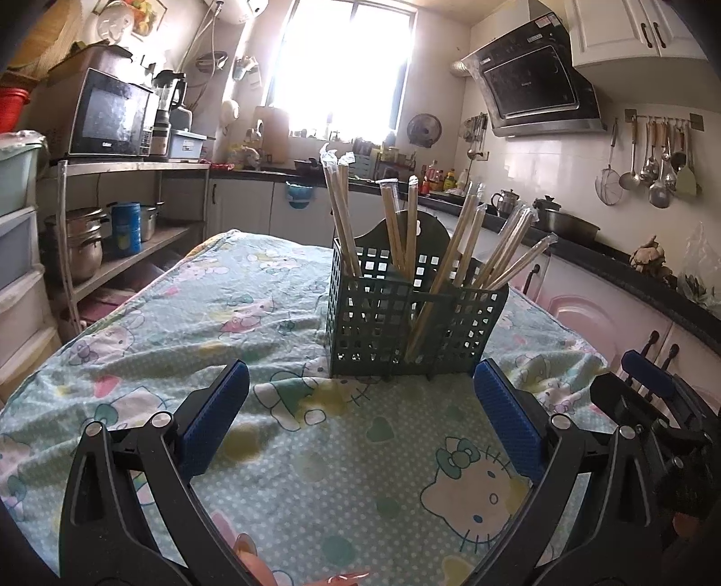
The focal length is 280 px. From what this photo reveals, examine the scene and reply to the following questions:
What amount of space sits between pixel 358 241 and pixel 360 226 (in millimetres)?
1469

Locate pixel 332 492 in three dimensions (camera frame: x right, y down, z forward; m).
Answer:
(-0.018, 0.133, 0.145)

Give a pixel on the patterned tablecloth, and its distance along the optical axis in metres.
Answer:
(189, 316), 0.300 metres

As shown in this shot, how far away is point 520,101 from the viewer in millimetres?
1103

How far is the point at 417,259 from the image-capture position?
30.8 cm

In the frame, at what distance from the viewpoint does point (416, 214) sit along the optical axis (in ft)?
0.919

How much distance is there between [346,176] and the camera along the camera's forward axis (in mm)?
211

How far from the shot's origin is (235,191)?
4.921 ft

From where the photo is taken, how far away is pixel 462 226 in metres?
0.258

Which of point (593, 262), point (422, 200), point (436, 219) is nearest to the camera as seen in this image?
point (436, 219)

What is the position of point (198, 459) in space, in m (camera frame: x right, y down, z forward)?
(-0.049, 0.052, 0.062)

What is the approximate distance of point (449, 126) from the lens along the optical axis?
2.022 metres

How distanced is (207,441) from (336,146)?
2288 mm

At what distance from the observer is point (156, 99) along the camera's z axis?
683mm

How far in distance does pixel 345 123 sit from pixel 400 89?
0.588 meters

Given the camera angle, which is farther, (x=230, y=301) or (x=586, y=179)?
(x=586, y=179)

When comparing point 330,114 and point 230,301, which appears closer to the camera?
point 230,301

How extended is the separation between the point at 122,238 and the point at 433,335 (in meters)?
1.078

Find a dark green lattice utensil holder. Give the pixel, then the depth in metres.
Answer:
(412, 316), 0.252 metres
